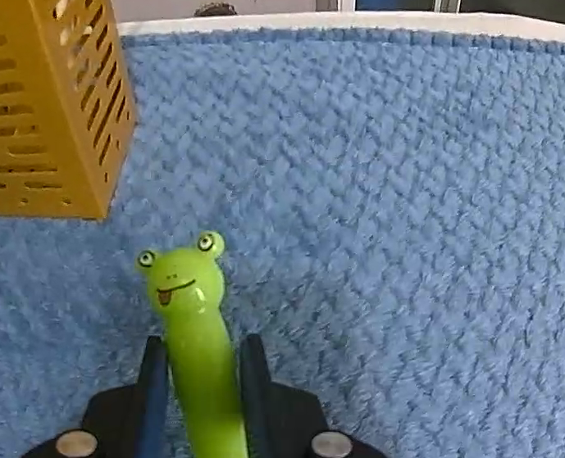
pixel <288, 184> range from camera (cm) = 23
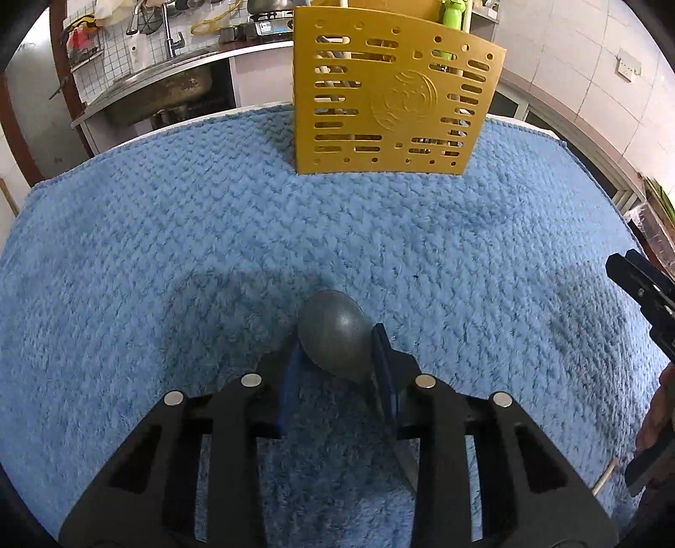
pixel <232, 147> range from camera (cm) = 21
